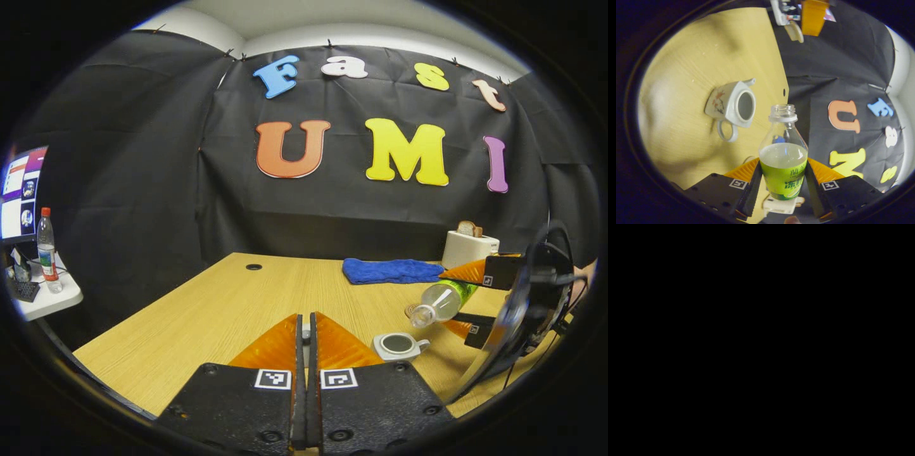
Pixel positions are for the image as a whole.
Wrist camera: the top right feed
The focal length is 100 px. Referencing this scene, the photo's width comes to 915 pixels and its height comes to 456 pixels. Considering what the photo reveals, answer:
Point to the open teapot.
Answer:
(732, 106)

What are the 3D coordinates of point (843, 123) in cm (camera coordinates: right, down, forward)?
(59.5, 9.9, 58.9)

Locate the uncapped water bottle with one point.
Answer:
(784, 162)

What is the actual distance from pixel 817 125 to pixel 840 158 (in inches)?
13.10

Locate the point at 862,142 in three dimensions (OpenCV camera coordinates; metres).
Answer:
(0.718, 0.269, 0.445)

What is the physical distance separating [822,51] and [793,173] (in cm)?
108.3

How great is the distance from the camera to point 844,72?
76.7 centimetres

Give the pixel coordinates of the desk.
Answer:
(688, 56)

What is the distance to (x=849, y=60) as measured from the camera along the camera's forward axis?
624mm

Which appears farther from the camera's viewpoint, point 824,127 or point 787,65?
point 787,65

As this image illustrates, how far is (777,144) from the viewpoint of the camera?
10.0cm

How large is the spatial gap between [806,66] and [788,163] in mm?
1049

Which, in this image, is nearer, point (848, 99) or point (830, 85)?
point (848, 99)

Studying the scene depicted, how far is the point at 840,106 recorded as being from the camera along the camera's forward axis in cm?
67.5

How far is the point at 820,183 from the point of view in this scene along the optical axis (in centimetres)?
5.5

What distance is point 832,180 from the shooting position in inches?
2.24

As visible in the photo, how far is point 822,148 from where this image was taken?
53.7 cm

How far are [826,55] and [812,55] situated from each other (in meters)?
0.158

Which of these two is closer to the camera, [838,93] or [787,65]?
[838,93]

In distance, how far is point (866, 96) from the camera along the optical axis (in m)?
0.651
